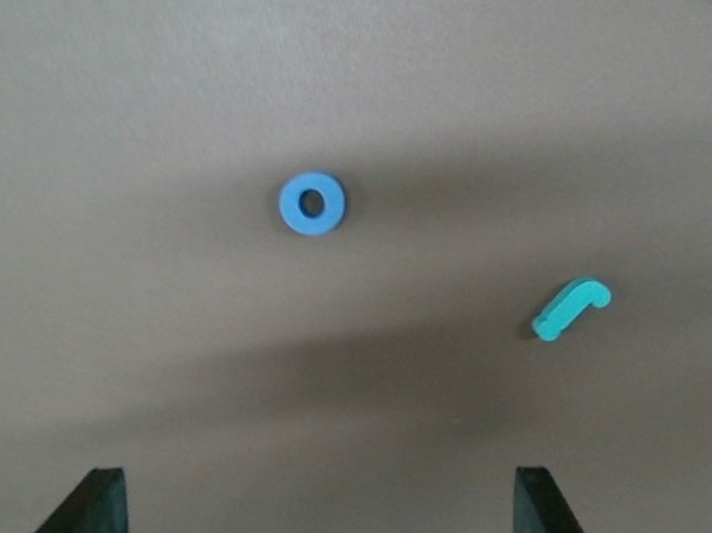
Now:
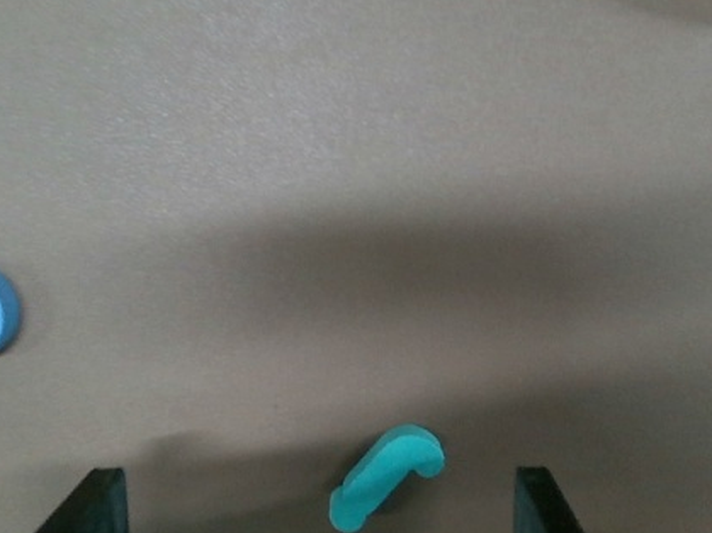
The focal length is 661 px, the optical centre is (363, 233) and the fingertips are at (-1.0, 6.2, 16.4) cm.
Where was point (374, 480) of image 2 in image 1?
[564, 310]
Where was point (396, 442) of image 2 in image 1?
[580, 286]
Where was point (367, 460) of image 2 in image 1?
[560, 299]
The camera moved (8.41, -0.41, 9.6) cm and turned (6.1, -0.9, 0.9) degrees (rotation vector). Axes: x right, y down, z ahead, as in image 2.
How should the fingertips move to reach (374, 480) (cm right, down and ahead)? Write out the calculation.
Same point in image 1: (564, 310)
Lens distortion: small
Without the rotation = (564, 310) rotated by (-6.1, 0.9, -0.9) degrees = (581, 380)
Parallax in x = 581 - 374 = 207 px
Pixels from centre = 581 - 363 = 218 px
Depth = (focal length * move right - pixels from centre * move ahead) / parallax = (661 * 8.41 - 218 * 9.6) / 207 = (5559.01 - 2092.8) / 207 = 3466.21 / 207 = 16.7 cm
Right of the camera = (x - centre x) * depth / focal length = (374 - 363) * 16.7 / 661 = 0.3 cm
Down from the camera = (y - centre y) * depth / focal length = (480 - 233) * 16.7 / 661 = 6.2 cm
From the fingertips = (right, down, depth) - fingertips = (0.3, 6.2, 16.7) - (-1.0, 6.2, 16.4) = (1.3, 0.0, 0.3) cm
Would closing now pinch that exact spot? yes
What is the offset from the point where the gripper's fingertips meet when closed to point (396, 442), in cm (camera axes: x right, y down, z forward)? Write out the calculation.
Same point in image 1: (580, 286)
Lens distortion: small
Without the rotation = (580, 286) rotated by (-6.1, 0.9, -0.9) degrees = (596, 355)
Parallax in x = 596 - 396 = 200 px
Pixels from centre = 596 - 363 = 233 px
Depth = (focal length * move right - pixels from centre * move ahead) / parallax = (661 * 8.41 - 233 * 9.6) / 200 = (5559.01 - 2236.8) / 200 = 3322.21 / 200 = 16.6 cm
Right of the camera = (x - centre x) * depth / focal length = (396 - 363) * 16.6 / 661 = 0.8 cm
Down from the camera = (y - centre y) * depth / focal length = (442 - 233) * 16.6 / 661 = 5.2 cm
From the fingertips = (right, down, depth) - fingertips = (0.8, 5.2, 16.6) - (-1.0, 6.2, 16.4) = (1.8, -1.0, 0.2) cm
Would closing now pinch that exact spot? yes
